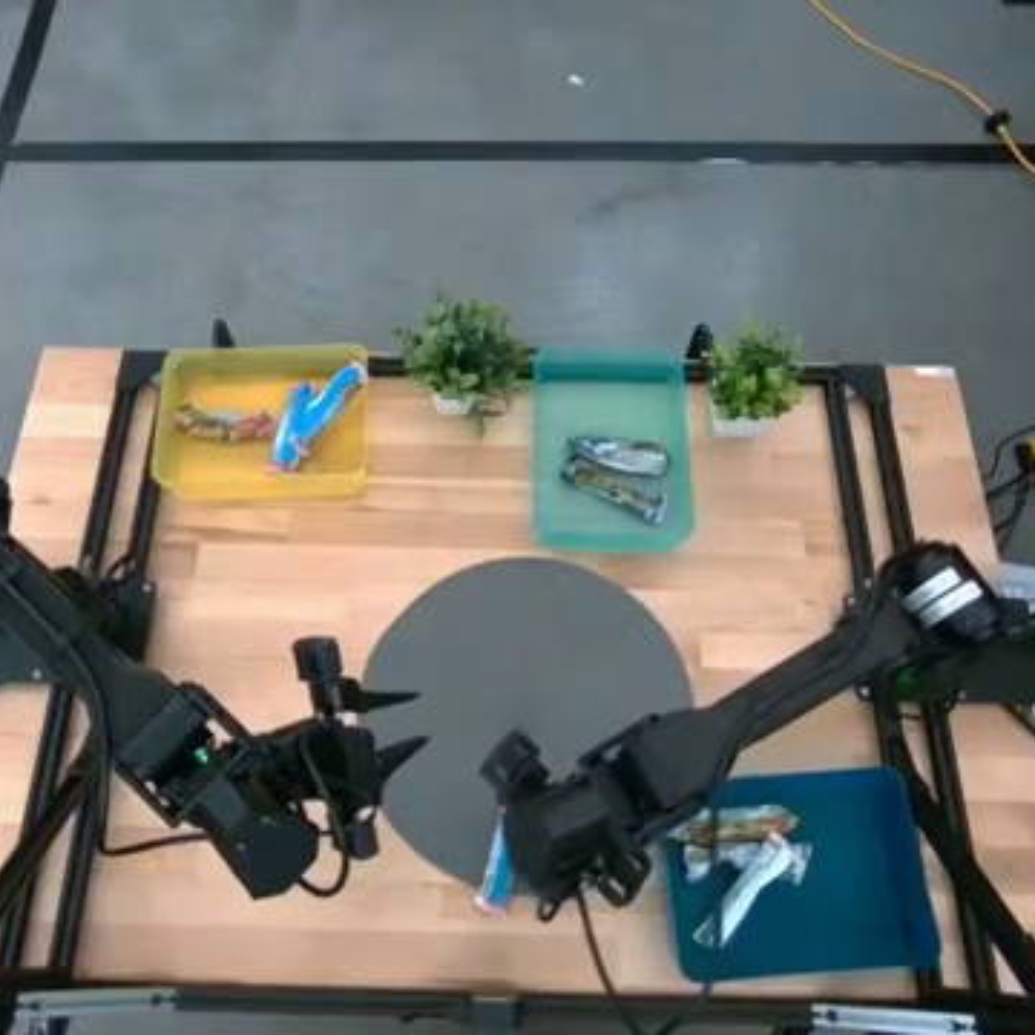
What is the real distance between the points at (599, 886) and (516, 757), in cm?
13.7
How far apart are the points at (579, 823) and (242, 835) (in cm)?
25.2
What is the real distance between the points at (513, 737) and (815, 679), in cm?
29.4
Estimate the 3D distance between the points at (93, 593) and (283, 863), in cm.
40.8
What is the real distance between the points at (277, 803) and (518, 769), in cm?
26.9
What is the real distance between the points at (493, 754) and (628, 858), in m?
0.157
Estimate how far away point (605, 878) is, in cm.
82.4
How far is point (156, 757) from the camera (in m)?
0.640
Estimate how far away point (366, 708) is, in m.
0.748
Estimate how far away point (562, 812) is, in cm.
70.0
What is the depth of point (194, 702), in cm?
66.1
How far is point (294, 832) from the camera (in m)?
0.631
